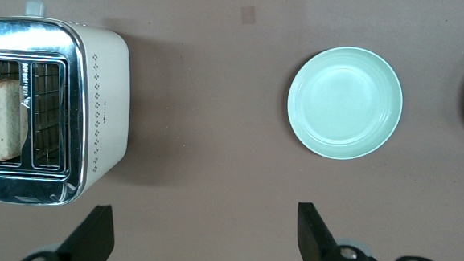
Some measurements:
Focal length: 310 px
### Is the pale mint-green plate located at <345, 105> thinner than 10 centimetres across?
no

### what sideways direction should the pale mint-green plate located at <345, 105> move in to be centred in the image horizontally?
left

